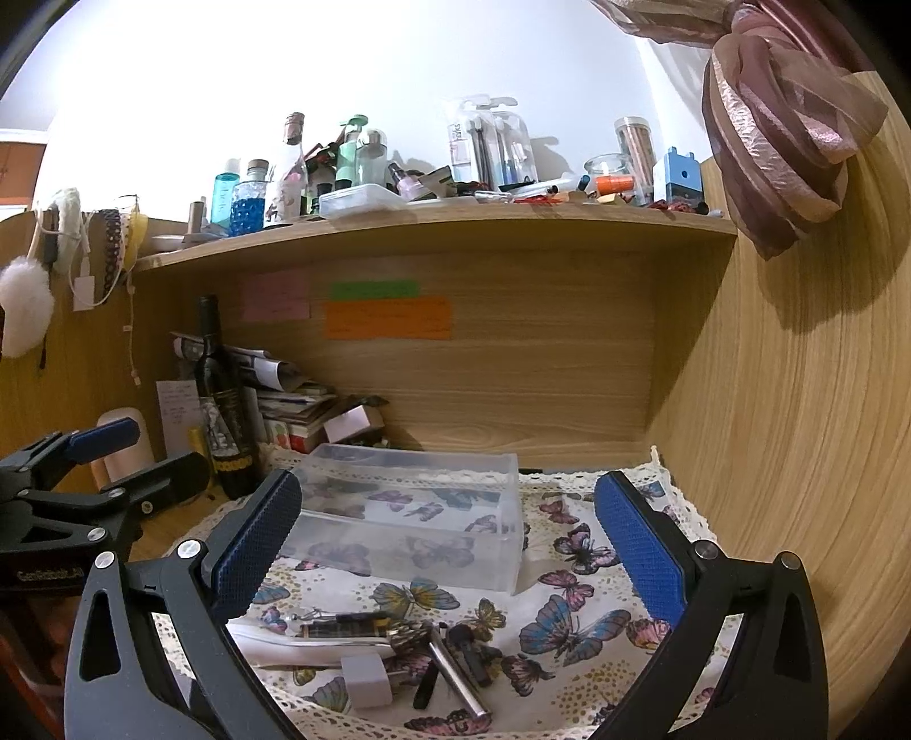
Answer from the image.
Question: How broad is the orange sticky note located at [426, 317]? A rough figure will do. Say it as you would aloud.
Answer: Six centimetres

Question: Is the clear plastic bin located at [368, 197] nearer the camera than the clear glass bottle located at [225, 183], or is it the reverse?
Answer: The clear plastic bin

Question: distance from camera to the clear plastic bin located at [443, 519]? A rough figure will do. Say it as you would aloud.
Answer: Forty-one centimetres

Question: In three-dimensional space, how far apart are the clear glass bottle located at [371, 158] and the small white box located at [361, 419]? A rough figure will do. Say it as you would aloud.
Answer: Thirty-six centimetres

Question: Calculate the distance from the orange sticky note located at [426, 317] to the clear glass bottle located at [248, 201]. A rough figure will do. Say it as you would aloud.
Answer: Thirty-one centimetres

